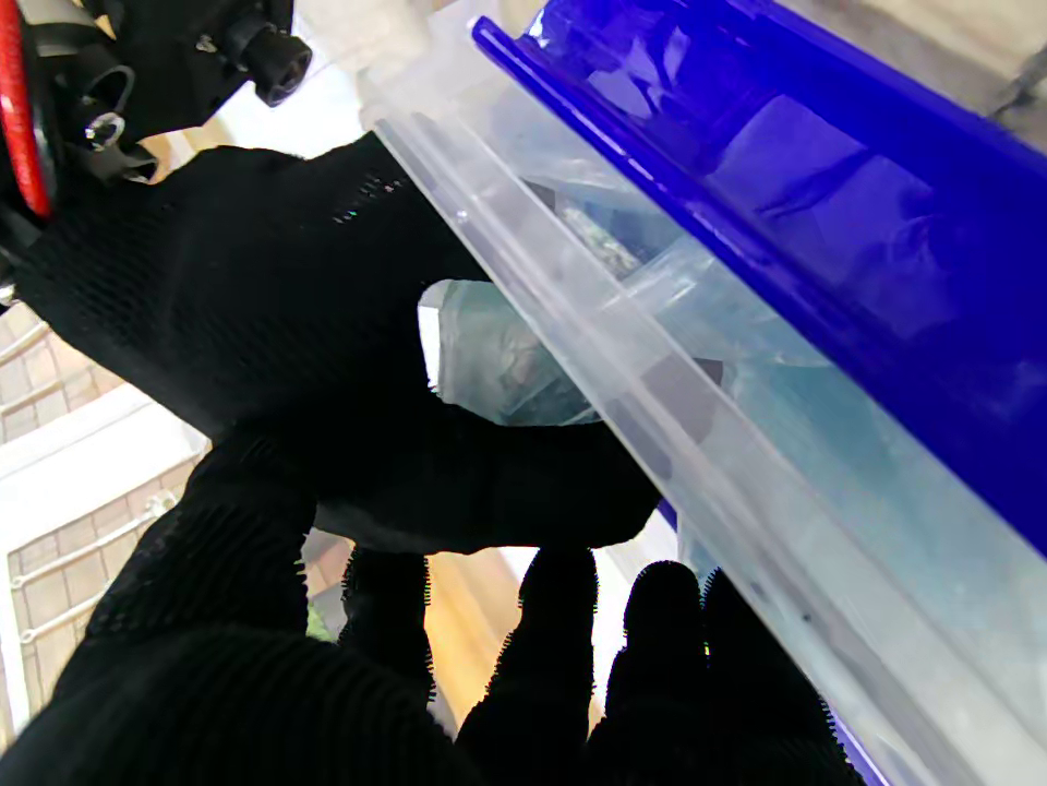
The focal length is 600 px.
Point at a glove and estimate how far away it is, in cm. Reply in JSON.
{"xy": [233, 280], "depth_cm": 11.0}
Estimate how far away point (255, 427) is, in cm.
11.9
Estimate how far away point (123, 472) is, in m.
0.488
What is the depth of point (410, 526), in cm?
12.8
